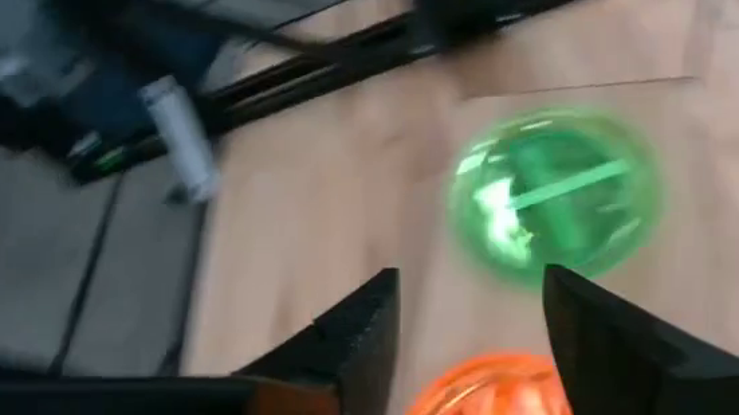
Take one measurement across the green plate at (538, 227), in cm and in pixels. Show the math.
True size ≈ 19.0 cm
Edges: (448, 210), (659, 180)
Size in the image = √((659 - 448)² + (210 - 180)²) = 213 px
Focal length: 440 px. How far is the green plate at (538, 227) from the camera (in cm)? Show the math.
Depth = focal length · true size / size in the image = 440 · 19.0 / 213 = 39.2 cm
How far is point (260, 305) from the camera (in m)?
0.454
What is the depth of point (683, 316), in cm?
31.8
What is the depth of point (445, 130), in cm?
48.2
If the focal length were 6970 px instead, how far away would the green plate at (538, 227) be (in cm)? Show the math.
Depth = focal length · true size / size in the image = 6970 · 19.0 / 213 = 621.7 cm
